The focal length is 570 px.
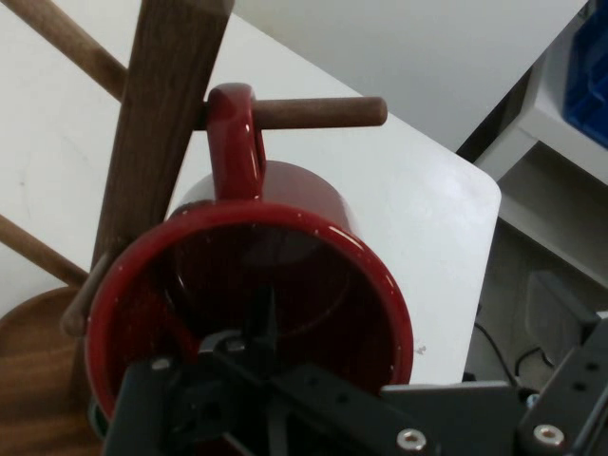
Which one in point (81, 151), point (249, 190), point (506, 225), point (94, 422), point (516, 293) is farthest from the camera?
point (506, 225)

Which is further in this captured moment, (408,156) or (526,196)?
(526,196)

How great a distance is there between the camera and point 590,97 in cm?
102.4

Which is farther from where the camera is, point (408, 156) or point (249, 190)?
point (408, 156)

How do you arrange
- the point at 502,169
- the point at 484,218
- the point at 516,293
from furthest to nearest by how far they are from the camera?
the point at 516,293 > the point at 502,169 > the point at 484,218

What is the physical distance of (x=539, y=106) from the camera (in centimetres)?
106.4

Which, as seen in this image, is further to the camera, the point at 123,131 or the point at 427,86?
the point at 427,86

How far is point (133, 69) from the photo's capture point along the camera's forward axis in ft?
0.529

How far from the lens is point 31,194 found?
0.442m

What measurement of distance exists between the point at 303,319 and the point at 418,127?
0.986 metres

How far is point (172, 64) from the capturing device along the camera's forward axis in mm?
158

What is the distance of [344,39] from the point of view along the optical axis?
1.069 meters

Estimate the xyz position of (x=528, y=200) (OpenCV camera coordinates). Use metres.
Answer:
(0.500, -0.059, 1.292)

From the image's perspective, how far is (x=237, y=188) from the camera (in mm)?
167

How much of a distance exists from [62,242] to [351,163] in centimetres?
30.3

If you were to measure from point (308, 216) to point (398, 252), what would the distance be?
1.364ft

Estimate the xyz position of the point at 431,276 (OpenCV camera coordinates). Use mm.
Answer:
(125, 49, 564)

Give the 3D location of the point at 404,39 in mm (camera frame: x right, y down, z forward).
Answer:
(178, -337, 1034)

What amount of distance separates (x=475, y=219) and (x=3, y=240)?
50.4cm

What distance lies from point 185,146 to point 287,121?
0.034m

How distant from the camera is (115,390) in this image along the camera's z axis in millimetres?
172

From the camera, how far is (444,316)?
541 mm

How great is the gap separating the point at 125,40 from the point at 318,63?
60.4cm
